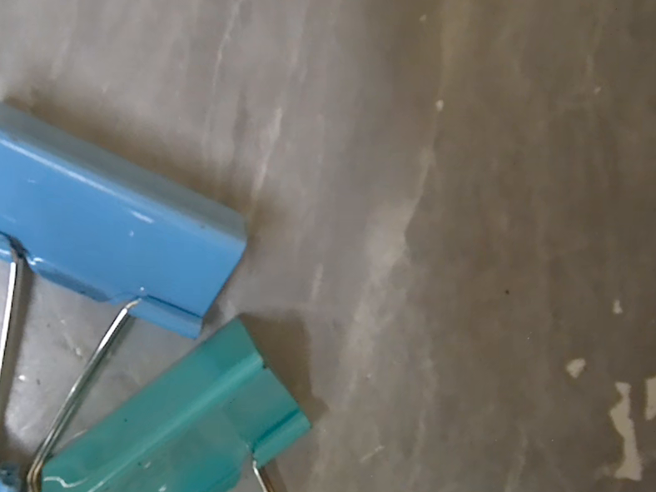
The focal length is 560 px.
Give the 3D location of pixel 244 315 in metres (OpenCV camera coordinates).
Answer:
(-0.018, 0.014, 0.116)

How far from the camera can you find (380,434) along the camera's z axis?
128mm

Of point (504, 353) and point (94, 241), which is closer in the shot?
point (94, 241)

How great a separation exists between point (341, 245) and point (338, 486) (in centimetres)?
5.1

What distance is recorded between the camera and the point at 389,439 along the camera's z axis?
12.9cm

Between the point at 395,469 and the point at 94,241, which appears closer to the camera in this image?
the point at 94,241

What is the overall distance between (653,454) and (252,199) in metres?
0.109

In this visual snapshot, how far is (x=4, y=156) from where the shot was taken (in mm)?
86

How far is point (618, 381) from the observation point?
0.469ft

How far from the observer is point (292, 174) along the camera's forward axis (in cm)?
11.6

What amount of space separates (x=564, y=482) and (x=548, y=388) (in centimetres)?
2.3

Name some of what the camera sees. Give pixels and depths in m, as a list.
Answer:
- teal clip [165,462]: 0.104 m

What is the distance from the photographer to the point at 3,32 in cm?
9.6

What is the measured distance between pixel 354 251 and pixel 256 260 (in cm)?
2.0

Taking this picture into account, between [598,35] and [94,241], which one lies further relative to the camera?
[598,35]

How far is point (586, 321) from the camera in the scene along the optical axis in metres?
0.139

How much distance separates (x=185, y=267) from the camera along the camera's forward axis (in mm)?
101

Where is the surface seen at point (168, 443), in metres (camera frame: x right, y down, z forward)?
(-0.031, 0.036, 0.102)
